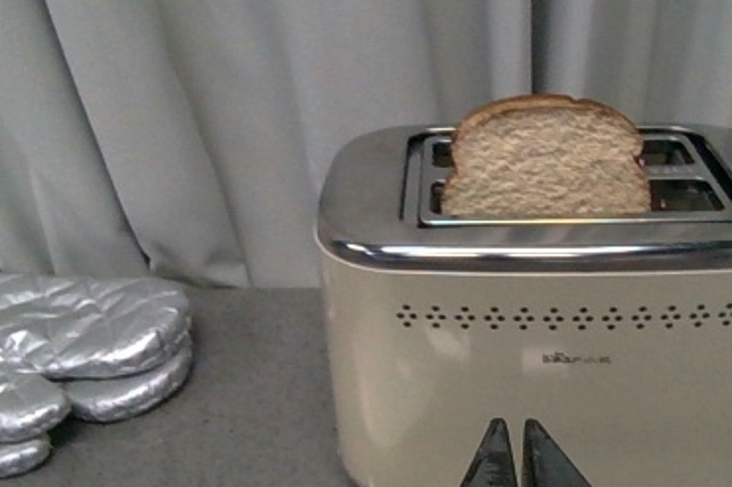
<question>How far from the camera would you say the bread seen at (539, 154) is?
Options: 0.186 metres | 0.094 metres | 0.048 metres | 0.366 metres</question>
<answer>0.366 metres</answer>
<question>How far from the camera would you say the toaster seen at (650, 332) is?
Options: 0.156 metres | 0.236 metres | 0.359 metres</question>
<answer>0.359 metres</answer>
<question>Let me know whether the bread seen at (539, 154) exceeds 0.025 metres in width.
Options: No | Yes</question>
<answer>Yes</answer>
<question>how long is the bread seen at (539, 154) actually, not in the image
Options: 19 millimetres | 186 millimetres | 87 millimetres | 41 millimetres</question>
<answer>87 millimetres</answer>
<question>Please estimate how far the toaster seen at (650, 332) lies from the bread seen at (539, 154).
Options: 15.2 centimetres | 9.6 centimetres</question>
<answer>9.6 centimetres</answer>
